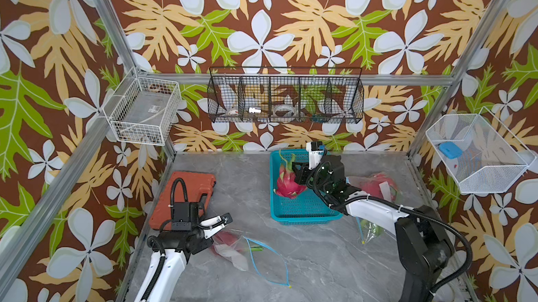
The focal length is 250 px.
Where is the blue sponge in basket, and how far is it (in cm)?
(449, 148), 87.5 cm
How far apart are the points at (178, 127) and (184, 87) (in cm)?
21.5
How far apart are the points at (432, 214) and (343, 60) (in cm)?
63.1
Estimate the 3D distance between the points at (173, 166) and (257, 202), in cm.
47.8
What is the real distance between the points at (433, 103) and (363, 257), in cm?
69.9
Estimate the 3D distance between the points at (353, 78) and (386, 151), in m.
0.494
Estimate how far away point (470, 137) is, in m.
0.879
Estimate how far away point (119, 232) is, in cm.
87.3
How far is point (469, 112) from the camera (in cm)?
88.5
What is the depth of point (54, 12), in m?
0.610
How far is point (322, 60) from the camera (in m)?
0.903
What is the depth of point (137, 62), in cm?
91.5
